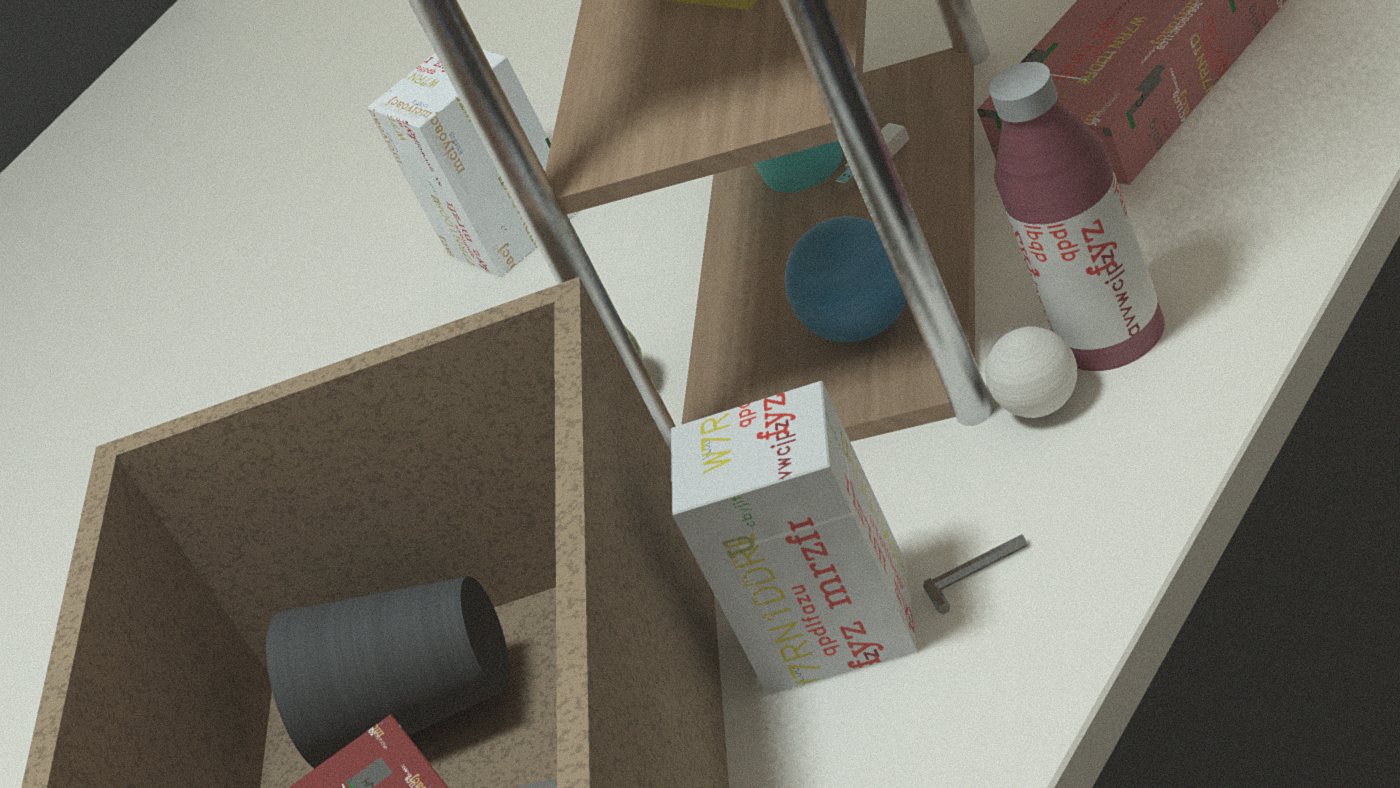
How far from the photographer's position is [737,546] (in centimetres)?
114.8

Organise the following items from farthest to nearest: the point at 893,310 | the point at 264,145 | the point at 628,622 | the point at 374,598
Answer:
the point at 264,145 → the point at 893,310 → the point at 374,598 → the point at 628,622

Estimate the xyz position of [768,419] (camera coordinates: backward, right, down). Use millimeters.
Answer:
(-1160, 31, 12)

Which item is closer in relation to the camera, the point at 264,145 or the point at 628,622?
the point at 628,622

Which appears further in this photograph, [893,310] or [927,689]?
[893,310]

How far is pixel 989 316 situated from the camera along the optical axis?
53.53 inches

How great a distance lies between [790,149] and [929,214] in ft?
0.785

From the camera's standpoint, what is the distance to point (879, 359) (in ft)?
4.430

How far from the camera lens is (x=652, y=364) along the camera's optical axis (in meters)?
1.442

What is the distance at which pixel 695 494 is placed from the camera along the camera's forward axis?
1.139 m

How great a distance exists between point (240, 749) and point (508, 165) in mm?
326

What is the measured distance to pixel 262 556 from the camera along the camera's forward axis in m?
1.299

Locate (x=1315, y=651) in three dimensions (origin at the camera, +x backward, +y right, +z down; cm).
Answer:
(-207.3, 49.9, 20.9)

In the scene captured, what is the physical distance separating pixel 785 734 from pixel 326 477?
0.877ft

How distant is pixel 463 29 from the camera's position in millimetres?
1174

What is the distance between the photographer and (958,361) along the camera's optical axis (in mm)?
1273

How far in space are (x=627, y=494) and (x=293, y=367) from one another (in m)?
0.472
